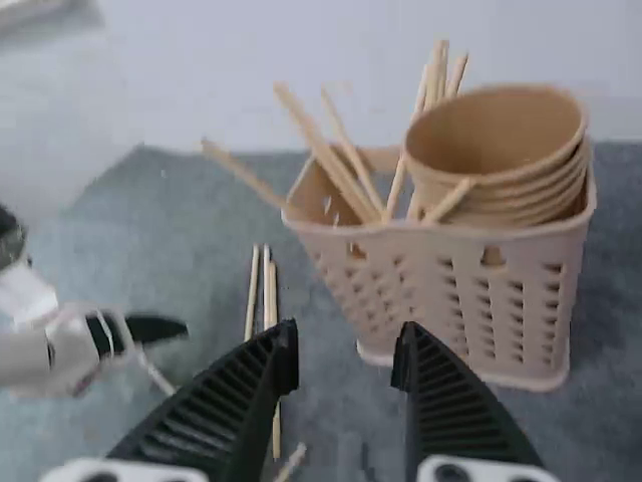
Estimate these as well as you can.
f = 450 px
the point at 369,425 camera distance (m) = 0.312
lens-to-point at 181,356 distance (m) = 0.392
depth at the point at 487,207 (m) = 0.190
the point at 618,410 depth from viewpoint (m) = 0.272
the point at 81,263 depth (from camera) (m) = 0.543
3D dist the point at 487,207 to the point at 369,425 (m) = 0.190
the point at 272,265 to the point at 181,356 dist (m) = 0.114
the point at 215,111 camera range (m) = 0.603
